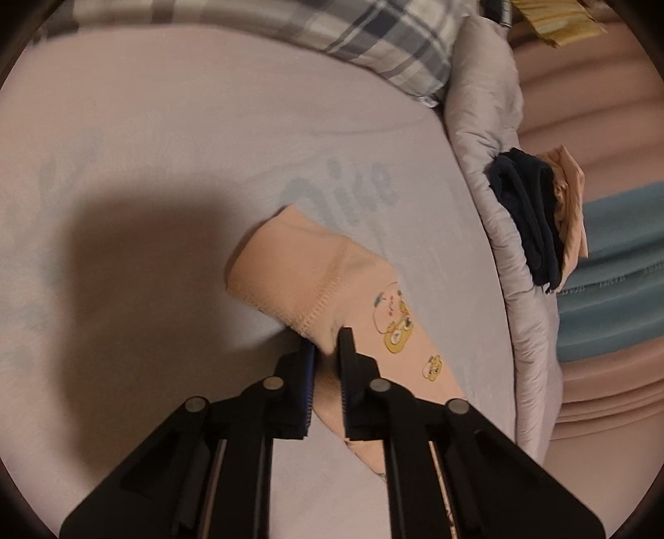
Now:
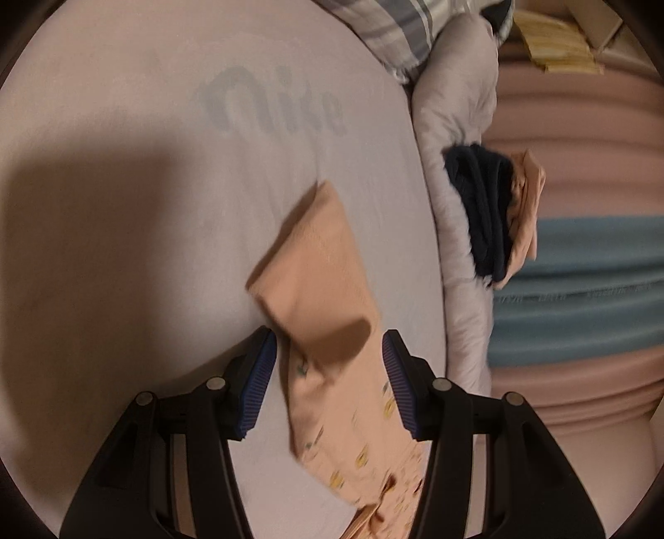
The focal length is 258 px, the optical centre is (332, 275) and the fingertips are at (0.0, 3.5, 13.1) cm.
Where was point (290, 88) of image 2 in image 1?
[342, 179]
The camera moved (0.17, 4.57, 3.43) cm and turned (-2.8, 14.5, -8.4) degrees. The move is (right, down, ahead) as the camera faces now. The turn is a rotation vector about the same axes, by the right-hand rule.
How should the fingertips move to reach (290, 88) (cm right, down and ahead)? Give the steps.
Match in image 1: (342, 179)
Lens distortion: too large to triangulate
Depth: about 14.1 cm
Right of the camera: about -2.9 cm
Down from the camera: about -12.8 cm
From the fingertips = (right, down, depth) - fingertips = (-2.9, -12.8, 14.1) - (0.0, 3.5, 13.1) = (-2.9, -16.3, 1.0) cm
Between the fingers? no
